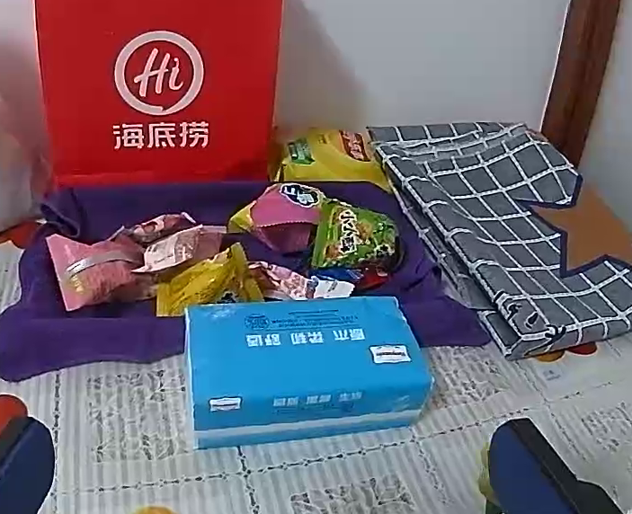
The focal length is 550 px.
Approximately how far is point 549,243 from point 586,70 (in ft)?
1.086

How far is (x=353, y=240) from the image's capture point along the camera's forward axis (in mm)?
472

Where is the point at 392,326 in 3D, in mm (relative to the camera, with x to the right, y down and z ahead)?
(53, 48, 380)

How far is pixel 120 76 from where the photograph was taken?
18.80 inches

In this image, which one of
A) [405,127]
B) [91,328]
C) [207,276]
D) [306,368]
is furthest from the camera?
[405,127]

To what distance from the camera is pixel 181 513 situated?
0.999 ft

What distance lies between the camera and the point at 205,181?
56.0 centimetres

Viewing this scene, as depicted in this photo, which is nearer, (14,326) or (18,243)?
(14,326)

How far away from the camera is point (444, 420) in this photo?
392mm

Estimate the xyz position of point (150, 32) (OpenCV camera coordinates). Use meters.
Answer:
(-0.148, -0.206, 0.460)

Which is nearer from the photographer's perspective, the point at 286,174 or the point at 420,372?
the point at 420,372

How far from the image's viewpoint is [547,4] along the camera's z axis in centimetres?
69.0

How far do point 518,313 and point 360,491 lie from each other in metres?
0.205

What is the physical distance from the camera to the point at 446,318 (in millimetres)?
447

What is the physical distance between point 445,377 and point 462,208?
0.230 m

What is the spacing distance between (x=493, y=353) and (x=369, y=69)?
39.9 cm

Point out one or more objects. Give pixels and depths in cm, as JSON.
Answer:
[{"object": "purple towel", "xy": [66, 341], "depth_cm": 37.3}, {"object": "blue tissue box", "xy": [305, 368], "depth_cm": 34.0}, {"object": "green packet", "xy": [354, 234], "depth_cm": 47.5}, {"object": "red paper bag", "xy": [161, 67], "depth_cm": 48.3}, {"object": "folded grey checked cloth", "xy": [516, 220], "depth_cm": 59.8}, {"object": "yellow chip bag", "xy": [332, 157], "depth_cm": 62.2}]

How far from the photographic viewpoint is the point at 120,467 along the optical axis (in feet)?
1.063
